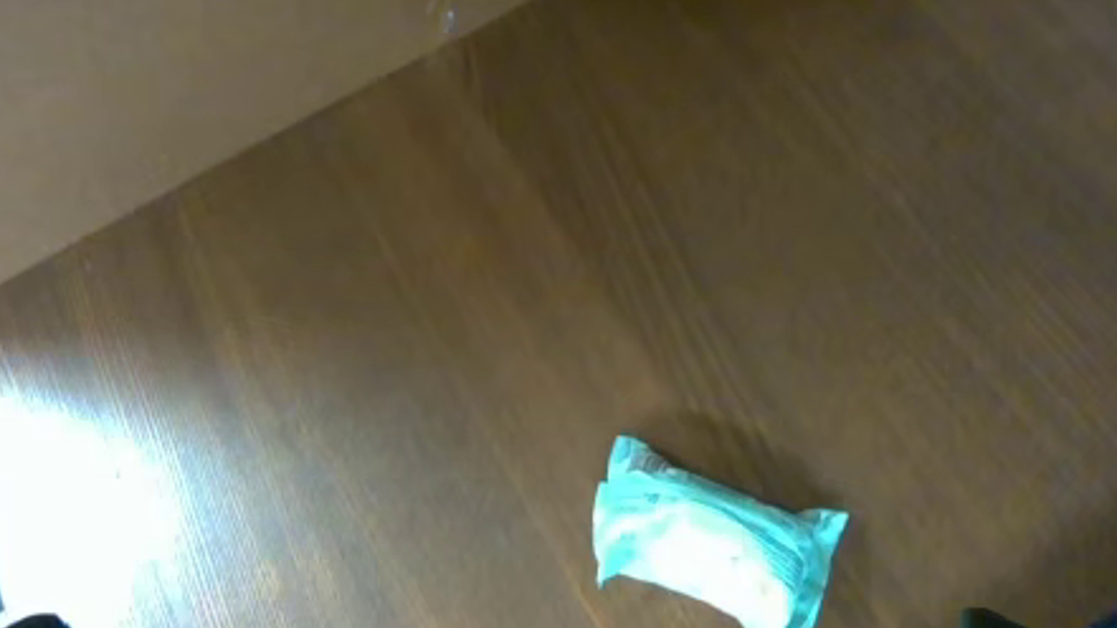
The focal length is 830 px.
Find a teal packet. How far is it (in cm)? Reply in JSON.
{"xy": [695, 540], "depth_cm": 39.0}
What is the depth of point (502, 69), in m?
0.543
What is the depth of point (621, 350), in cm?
46.7
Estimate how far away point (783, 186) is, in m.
0.491
